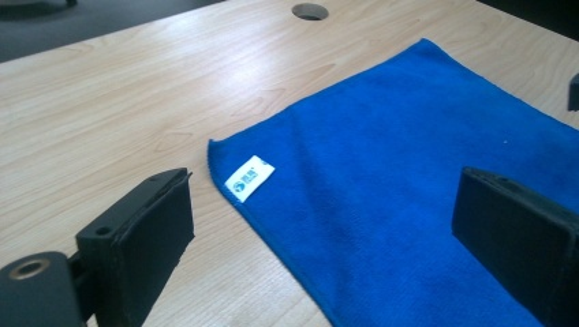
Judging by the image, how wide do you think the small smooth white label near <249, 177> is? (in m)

0.020 m

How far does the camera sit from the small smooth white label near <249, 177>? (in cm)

21.7 cm

